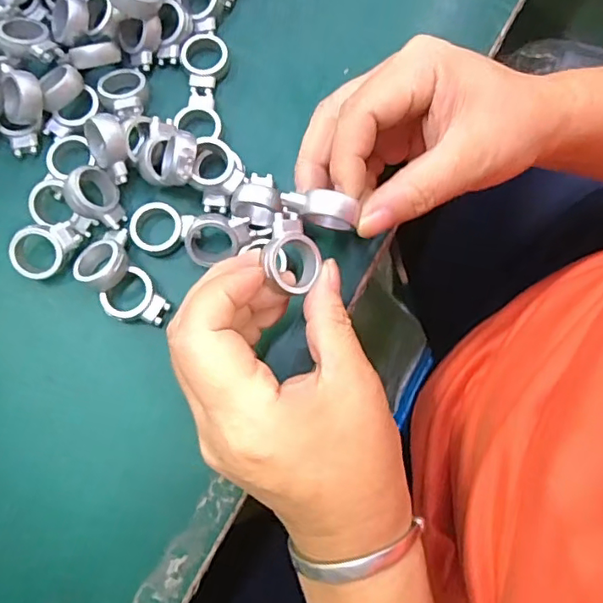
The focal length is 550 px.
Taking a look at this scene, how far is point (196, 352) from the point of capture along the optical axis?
181mm

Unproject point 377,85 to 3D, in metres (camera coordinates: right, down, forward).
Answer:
(0.032, -0.091, 0.222)

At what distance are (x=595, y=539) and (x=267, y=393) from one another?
4.70 inches

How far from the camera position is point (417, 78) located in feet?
0.718

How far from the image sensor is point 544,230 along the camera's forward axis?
1.391 ft

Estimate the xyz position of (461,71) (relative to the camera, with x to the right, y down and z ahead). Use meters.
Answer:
(0.067, -0.097, 0.223)

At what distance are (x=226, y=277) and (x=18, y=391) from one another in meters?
0.142

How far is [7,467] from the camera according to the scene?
26.4cm

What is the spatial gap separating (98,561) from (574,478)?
0.675 ft

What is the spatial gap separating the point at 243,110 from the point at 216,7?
61 mm

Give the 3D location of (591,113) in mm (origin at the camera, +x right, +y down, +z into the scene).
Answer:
(132, -86, 245)

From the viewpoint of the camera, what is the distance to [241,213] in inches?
10.52

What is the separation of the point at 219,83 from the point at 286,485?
0.214 m

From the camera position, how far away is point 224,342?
0.184 meters

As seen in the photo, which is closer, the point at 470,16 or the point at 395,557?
the point at 395,557

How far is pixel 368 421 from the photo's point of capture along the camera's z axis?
0.206 meters

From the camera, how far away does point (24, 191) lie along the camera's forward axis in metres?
0.284

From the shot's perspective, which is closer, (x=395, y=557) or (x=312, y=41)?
(x=395, y=557)

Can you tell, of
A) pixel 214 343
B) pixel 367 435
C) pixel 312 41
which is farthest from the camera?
pixel 312 41

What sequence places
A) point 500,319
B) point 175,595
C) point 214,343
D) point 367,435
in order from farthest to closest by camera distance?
1. point 500,319
2. point 175,595
3. point 367,435
4. point 214,343

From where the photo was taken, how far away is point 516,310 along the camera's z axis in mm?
374

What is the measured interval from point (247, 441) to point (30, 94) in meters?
0.208

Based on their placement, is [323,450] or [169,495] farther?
[169,495]
